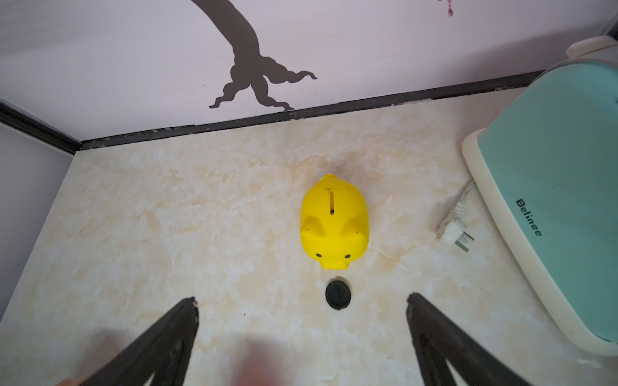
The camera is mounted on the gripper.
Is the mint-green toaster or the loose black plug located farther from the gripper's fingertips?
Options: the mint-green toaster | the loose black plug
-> the mint-green toaster
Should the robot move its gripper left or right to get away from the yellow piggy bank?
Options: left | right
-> left
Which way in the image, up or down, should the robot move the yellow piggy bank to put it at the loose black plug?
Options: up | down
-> down
